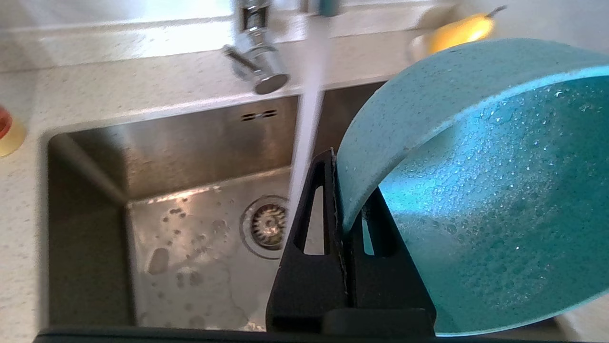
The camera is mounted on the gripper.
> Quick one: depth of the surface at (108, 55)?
Approximately 39.8 cm.
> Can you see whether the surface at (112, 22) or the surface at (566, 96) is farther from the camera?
The surface at (112, 22).
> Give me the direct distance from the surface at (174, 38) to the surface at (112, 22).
Approximately 7.0 cm.
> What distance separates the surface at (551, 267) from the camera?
Approximately 13.3 cm.
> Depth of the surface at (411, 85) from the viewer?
Approximately 9.6 cm.
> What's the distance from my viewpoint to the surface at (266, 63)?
Approximately 36.3 cm.
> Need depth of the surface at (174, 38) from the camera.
Approximately 41.2 cm.
